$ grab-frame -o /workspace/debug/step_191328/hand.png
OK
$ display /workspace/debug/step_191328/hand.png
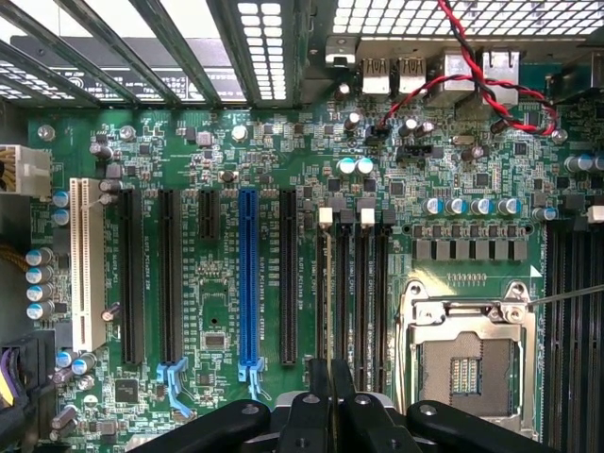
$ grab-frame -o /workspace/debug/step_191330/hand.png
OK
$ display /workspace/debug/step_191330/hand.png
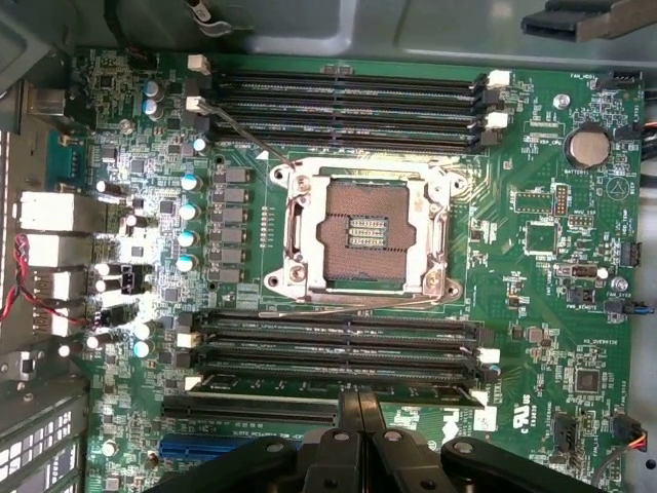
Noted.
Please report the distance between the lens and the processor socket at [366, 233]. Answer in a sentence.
From the viewpoint of this photo, the processor socket at [366, 233] is 21.1 centimetres away.
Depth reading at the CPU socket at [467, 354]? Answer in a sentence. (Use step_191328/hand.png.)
The range from the camera to the CPU socket at [467, 354] is 19.9 centimetres.
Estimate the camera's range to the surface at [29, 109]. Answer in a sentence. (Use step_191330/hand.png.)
The depth of the surface at [29, 109] is 18.7 centimetres.
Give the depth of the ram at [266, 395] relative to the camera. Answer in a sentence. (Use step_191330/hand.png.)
By my estimate, the ram at [266, 395] is 19.0 centimetres from the camera.
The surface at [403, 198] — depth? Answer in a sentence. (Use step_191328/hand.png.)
The camera is separated from the surface at [403, 198] by 19.9 centimetres.
